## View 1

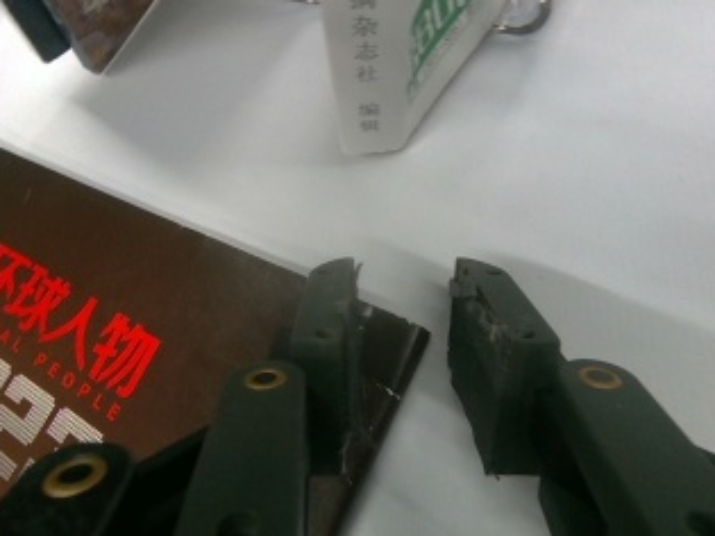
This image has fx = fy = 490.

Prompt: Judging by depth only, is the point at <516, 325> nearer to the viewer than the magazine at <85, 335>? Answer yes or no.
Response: Yes.

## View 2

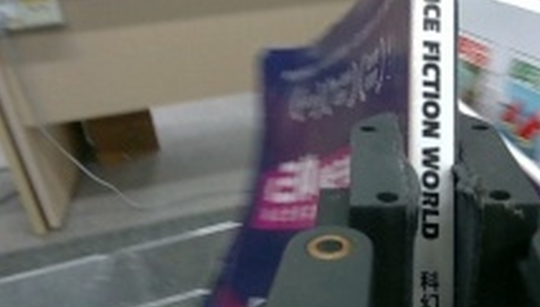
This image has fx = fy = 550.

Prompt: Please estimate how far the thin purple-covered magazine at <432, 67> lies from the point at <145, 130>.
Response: 196.0 cm.

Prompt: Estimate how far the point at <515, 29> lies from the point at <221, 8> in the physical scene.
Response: 132.8 cm.

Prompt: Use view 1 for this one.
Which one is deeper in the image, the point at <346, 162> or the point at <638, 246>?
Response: The point at <346, 162>.

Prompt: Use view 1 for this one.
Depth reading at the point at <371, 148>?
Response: 13.0 cm.

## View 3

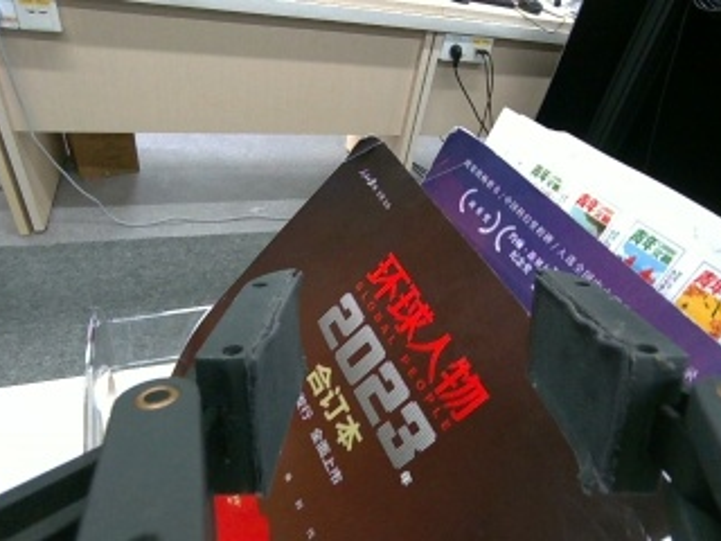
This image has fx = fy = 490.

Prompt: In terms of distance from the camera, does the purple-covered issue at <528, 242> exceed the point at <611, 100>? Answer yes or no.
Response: No.

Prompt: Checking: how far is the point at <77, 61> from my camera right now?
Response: 123.6 cm.

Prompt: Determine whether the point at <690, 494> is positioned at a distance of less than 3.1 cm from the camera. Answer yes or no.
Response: No.

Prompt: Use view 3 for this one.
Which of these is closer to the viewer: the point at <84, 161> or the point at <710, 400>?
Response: The point at <710, 400>.

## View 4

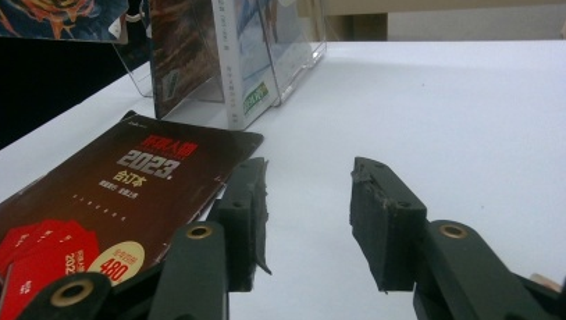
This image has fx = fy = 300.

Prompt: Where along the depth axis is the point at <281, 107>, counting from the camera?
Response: 33.6 cm.

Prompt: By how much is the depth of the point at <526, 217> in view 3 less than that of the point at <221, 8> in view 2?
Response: 120.9 cm.

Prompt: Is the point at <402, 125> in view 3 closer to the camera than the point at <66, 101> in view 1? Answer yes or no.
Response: No.

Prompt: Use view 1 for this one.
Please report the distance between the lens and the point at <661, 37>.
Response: 12.6 cm.

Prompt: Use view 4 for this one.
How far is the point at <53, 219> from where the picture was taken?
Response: 26.5 cm.

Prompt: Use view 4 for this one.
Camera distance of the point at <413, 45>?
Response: 38.8 cm.

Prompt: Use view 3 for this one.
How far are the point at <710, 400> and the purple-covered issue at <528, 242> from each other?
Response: 16.5 cm.

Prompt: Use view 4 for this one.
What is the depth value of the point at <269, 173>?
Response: 25.9 cm.

